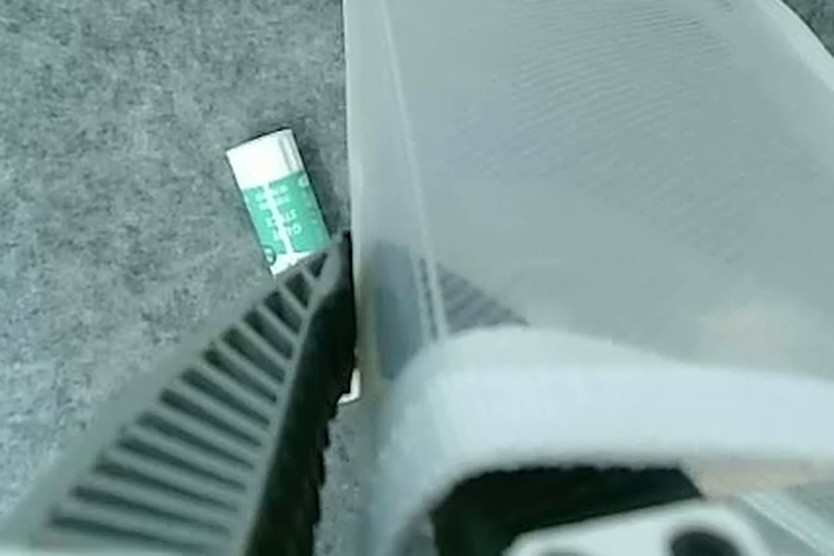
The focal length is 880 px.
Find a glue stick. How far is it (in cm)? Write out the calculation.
Position in the image: (278, 204)
Edges: (249, 212), (311, 188)
Apparent span = sqrt((311 - 249)**2 + (212 - 188)**2) = 66 px
Actual span ~ 1.9 cm
Depth = focal length * actual span / apparent span = 880 * 1.9 / 66 = 25.3 cm
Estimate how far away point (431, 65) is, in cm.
24.5
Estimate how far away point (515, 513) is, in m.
0.081
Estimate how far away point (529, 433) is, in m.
0.083
